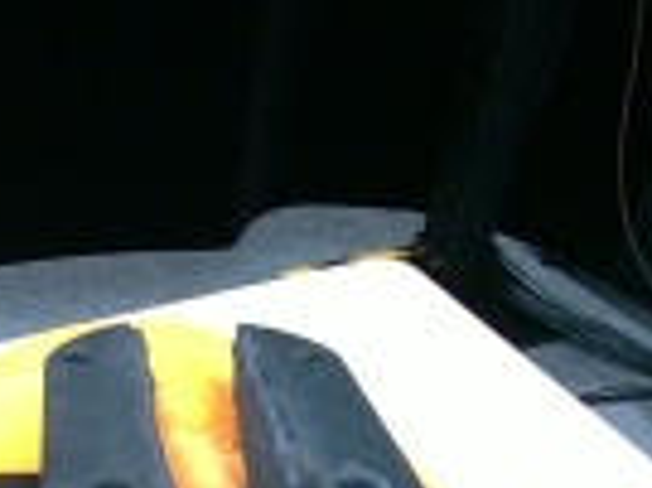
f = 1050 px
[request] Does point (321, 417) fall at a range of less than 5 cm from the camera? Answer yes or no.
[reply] No
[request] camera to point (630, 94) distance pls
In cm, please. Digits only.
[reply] 166.6
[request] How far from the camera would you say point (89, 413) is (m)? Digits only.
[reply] 0.087
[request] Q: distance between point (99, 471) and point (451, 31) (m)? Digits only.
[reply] 1.670
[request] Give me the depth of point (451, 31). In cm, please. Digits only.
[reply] 170.2
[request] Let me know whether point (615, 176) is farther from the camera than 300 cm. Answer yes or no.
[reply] No
